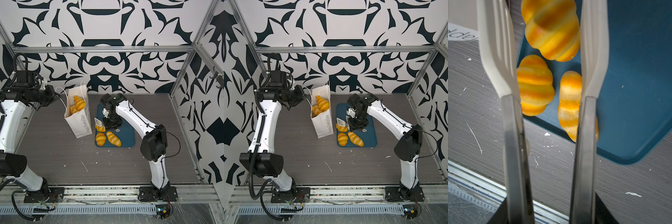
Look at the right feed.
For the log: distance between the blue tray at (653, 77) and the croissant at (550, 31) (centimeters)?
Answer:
About 16.3cm
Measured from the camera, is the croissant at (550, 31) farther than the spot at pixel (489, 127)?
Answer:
No
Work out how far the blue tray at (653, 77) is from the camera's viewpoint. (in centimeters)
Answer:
About 19.5cm
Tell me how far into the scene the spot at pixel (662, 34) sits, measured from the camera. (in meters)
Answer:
About 0.175m
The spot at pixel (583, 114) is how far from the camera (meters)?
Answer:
About 0.070m
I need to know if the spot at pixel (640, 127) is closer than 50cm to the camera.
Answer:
Yes
